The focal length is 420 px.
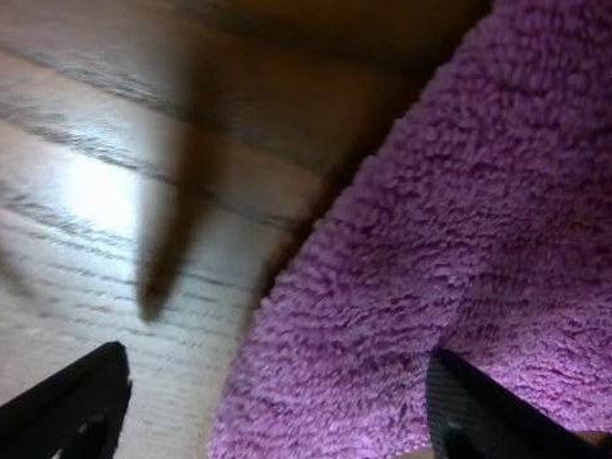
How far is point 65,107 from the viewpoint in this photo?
7.2 centimetres

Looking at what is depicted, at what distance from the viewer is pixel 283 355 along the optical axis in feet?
0.322

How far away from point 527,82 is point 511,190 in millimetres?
20

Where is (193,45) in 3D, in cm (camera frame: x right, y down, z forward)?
(-1.9, -3.1, 6.8)

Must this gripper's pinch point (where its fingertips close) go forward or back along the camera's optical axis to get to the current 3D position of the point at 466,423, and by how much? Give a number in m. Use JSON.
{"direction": "back", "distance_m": 0.021}

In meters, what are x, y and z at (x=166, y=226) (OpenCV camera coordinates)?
(-0.029, -0.001, 0.085)

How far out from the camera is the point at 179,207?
3.26 inches

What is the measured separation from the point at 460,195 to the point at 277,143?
0.120 ft

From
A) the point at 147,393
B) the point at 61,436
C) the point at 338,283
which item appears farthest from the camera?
the point at 147,393

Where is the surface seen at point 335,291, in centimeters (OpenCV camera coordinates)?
(0.6, 1.3, 9.0)

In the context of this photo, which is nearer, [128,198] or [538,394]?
[128,198]

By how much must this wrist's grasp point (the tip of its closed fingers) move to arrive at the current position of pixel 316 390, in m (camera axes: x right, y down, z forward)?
(0.010, 0.006, 0.009)

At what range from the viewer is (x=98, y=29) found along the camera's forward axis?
0.066m

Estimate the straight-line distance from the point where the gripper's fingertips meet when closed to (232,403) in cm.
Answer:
2.1

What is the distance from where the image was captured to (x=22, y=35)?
0.215ft

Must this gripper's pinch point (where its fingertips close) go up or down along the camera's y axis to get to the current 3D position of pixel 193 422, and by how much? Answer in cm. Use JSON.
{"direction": "down", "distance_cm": 2.2}

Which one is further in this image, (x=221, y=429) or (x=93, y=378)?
(x=221, y=429)

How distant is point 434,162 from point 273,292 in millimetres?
43

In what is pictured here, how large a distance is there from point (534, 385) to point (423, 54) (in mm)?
90

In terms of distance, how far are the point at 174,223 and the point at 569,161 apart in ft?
0.254

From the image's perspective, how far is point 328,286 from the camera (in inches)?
3.53

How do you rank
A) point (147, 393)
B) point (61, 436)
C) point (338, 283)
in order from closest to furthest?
point (61, 436)
point (338, 283)
point (147, 393)

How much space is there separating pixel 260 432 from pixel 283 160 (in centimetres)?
7.4

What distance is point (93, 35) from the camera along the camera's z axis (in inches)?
2.61

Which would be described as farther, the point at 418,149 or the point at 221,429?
the point at 221,429

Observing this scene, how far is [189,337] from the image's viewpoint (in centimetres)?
10.1

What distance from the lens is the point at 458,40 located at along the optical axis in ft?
0.230
